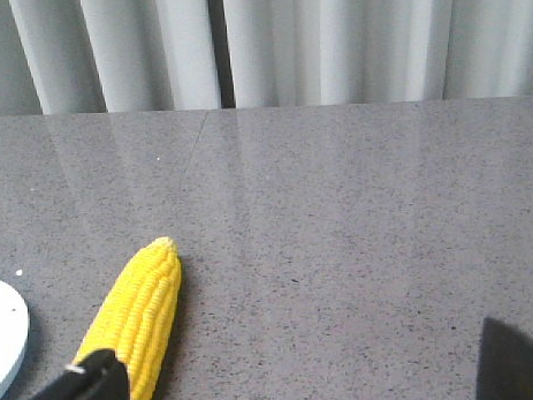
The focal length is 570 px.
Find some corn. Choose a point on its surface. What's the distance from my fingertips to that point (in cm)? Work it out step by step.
Where the fingertips would meet: at (310, 385), depth ≈ 11.7 cm
Corn: at (139, 318), depth ≈ 36.0 cm
Ahead = object depth - fingertip depth = 36.0 - 11.7 = 24.3 cm
Right of the fingertips ≈ -10.2 cm
Down from the fingertips ≈ 2.4 cm
Total distance = √(ahead² + right² + down²) = √(24.3² + (-10.2)² + 2.4²) = 26.5 cm
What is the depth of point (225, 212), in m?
0.542
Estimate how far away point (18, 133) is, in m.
0.712
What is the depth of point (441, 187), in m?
0.560
